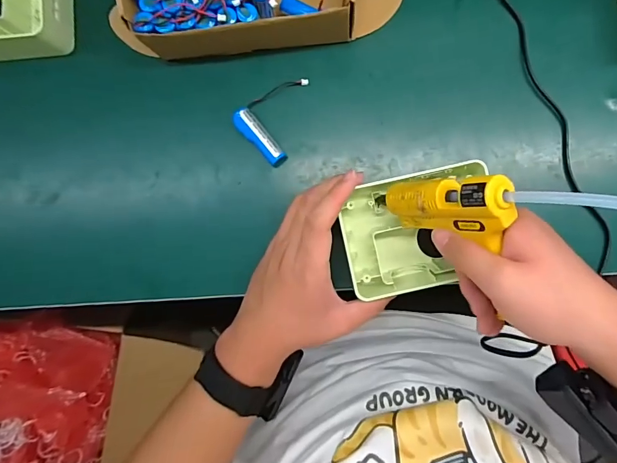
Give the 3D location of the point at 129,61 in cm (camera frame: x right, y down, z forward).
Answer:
(-19.0, -18.5, 43.7)

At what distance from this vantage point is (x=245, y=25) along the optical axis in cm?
36.1

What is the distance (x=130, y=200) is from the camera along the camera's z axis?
0.438 metres

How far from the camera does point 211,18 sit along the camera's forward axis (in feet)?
1.161

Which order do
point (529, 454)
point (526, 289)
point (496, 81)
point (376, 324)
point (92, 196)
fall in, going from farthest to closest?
1. point (376, 324)
2. point (92, 196)
3. point (496, 81)
4. point (529, 454)
5. point (526, 289)

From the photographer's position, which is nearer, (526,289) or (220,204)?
(526,289)

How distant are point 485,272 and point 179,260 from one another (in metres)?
0.298

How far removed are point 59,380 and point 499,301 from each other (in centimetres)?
88.0

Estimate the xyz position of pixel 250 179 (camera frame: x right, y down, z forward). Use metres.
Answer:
(-0.058, -0.057, 0.427)

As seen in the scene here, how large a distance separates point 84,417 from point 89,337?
16.2 centimetres

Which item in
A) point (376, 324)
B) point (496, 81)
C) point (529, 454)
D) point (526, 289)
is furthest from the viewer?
point (376, 324)

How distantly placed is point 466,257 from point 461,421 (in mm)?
166

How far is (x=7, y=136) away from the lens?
1.520ft

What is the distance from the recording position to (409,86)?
40.7cm

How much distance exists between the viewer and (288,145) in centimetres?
41.5

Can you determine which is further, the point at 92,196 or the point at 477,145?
the point at 92,196

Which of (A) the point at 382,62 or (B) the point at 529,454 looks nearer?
(B) the point at 529,454

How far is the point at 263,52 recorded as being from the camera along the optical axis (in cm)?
42.0

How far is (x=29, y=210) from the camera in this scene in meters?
0.448

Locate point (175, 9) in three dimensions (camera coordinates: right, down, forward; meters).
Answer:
(-0.119, -0.204, 0.361)

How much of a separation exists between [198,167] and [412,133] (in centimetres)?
22.9

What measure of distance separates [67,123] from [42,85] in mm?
60

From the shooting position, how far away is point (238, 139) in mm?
423
